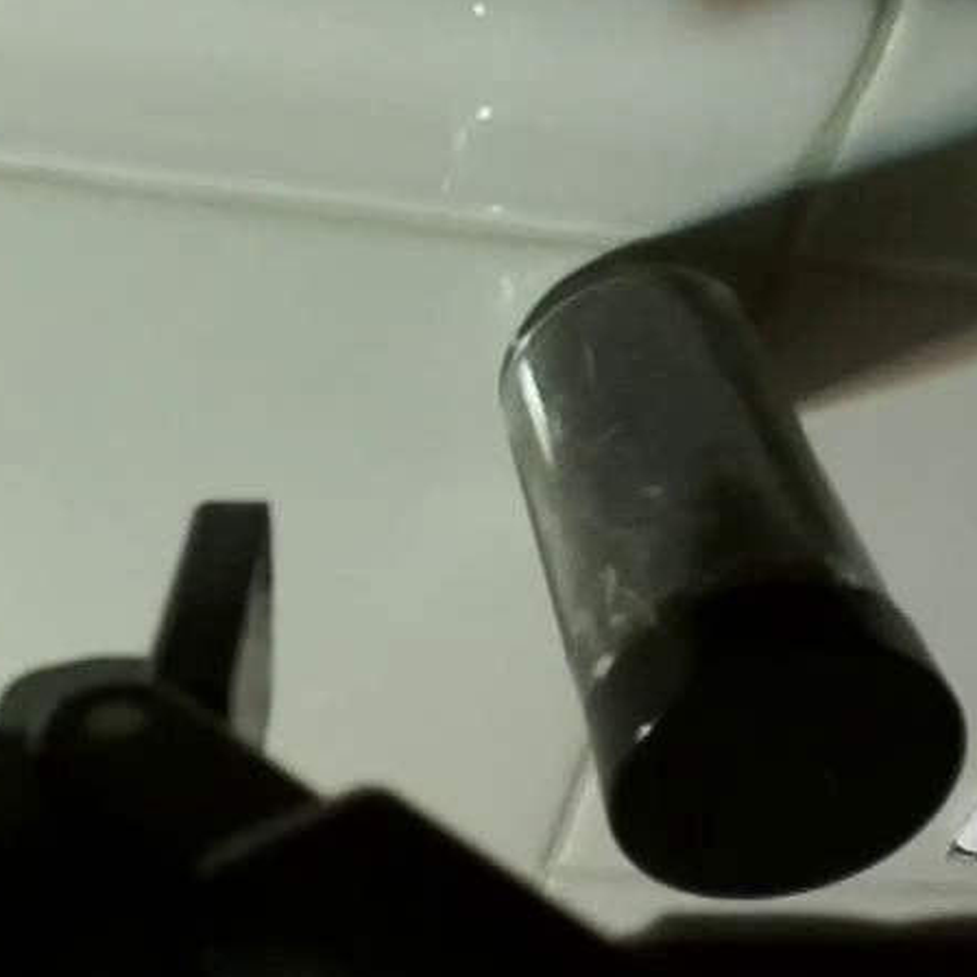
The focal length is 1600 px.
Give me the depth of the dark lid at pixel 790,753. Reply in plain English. The dark lid at pixel 790,753 sits about 193 millimeters away.
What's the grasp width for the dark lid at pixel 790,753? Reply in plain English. 43 millimeters, roughly.
